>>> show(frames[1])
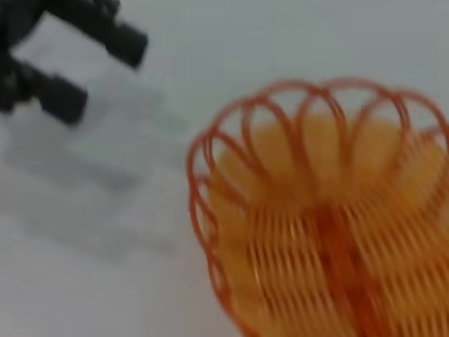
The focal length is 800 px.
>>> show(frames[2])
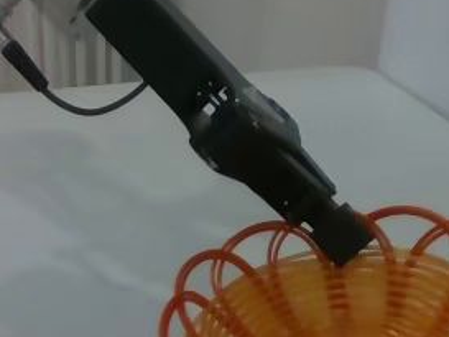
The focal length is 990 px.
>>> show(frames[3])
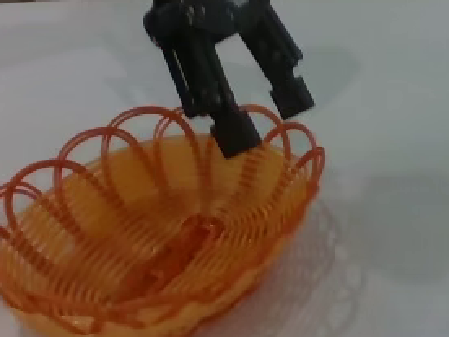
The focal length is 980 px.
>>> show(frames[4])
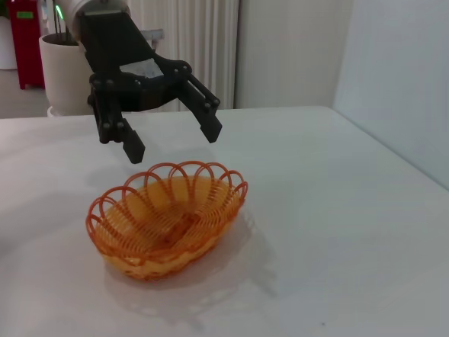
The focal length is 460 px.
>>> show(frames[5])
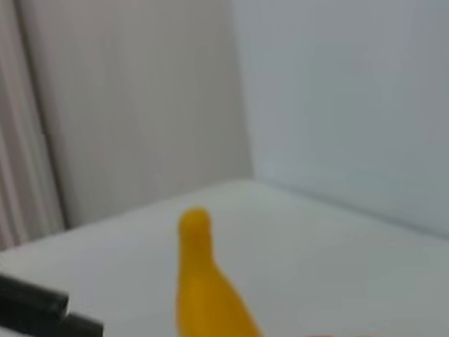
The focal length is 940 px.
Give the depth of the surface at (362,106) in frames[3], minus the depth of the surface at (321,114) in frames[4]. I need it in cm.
-20.3 centimetres
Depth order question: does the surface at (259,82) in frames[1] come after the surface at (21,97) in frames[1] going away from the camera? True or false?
true
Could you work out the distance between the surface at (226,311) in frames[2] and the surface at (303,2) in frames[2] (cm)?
approximately 79.6 centimetres
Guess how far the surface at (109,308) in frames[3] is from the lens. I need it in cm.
approximately 37.4 centimetres
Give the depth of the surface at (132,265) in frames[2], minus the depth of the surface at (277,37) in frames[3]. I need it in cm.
8.0 centimetres
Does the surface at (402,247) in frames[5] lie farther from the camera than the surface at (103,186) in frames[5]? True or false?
false
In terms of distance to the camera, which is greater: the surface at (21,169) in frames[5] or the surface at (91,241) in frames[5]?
the surface at (21,169) in frames[5]
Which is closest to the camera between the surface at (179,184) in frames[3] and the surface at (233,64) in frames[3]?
the surface at (179,184) in frames[3]
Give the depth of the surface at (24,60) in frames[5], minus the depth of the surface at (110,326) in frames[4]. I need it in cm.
130.5 centimetres
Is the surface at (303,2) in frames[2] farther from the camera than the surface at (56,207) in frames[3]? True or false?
true
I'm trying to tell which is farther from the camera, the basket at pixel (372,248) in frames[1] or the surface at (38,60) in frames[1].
the surface at (38,60) in frames[1]
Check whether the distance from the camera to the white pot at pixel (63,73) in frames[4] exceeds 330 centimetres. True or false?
false
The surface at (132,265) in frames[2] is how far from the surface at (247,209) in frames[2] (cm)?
approximately 9.8 centimetres
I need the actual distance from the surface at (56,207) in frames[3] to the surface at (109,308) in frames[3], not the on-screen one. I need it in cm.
approximately 10.5 centimetres
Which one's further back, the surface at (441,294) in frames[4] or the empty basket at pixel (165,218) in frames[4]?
the empty basket at pixel (165,218) in frames[4]
